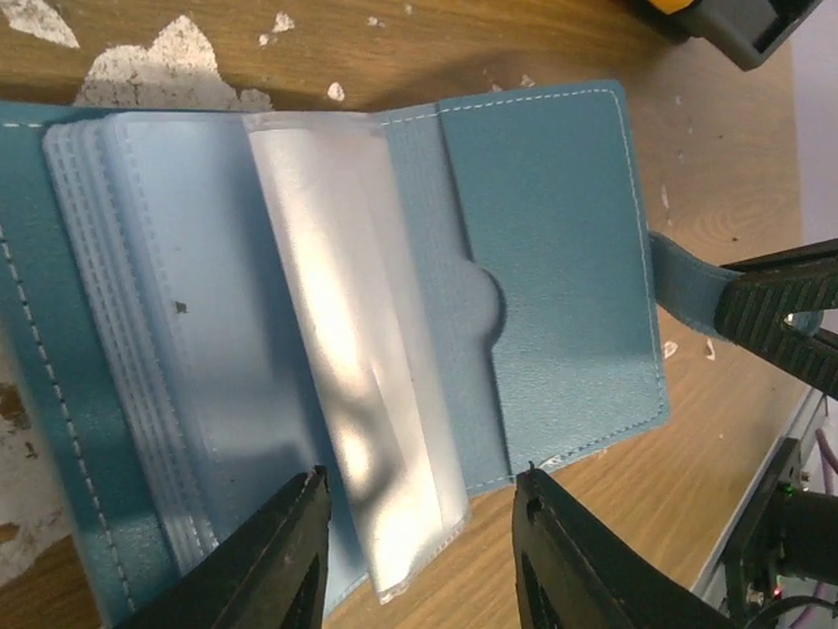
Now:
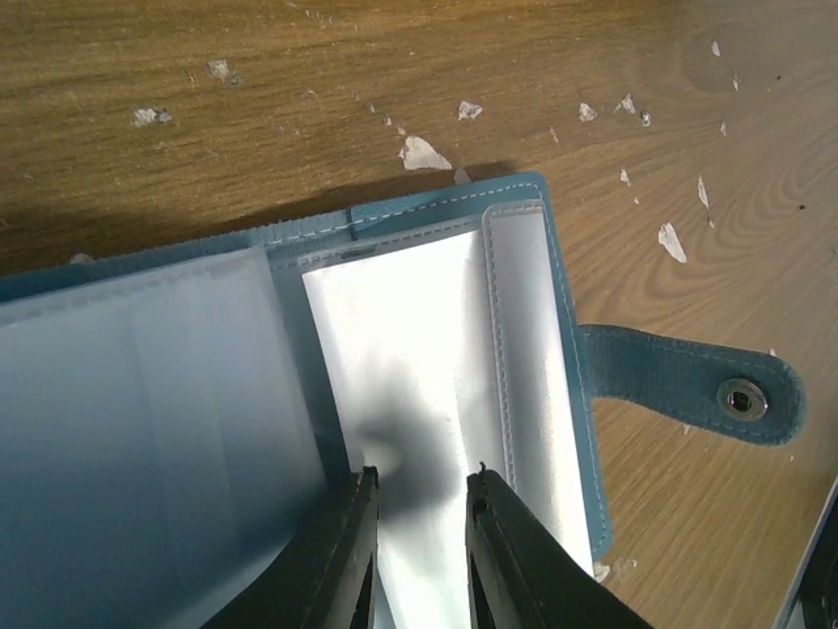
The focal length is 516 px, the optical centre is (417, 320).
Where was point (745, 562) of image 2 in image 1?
[681, 500]
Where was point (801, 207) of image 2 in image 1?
[734, 239]
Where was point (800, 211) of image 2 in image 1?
[733, 242]
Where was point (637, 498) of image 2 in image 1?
hidden
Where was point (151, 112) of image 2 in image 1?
[375, 22]
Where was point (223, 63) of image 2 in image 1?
[410, 8]
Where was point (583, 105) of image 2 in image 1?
hidden
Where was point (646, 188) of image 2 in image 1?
hidden
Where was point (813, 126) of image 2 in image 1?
[745, 183]
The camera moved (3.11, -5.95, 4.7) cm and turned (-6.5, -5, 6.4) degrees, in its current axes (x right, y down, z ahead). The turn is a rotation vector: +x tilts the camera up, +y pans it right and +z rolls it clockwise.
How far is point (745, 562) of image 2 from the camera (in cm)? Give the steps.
Match in image 1: (681, 500)
Lens distortion: small
Without the rotation = (681, 500) rotated by (6.5, 5, -6.4) degrees = (747, 411)
Disparity in y = 411 − 562 = -151 px
Pixels from centre = 411 − 320 = 91 px
Depth = (focal length × move down − pixels from centre × move ahead) / disparity = (516 × (-5.95) − 91 × 4.7) / (-151) = (-3070.2 − 427.7) / (-151) = -3497.9 / (-151) = 23.2 cm
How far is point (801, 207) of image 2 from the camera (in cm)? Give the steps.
Match in image 1: (734, 239)
Lens distortion: small
Without the rotation = (734, 239) rotated by (6.5, 5, -6.4) degrees = (795, 130)
Disparity in y = 130 − 207 = -77 px
Pixels from centre = 130 − 320 = -190 px
Depth = (focal length × move down − pixels from centre × move ahead) / disparity = (516 × (-5.95) − (-190) × 4.7) / (-77) = (-3070.2 − (-893)) / (-77) = -2177.2 / (-77) = 28.3 cm
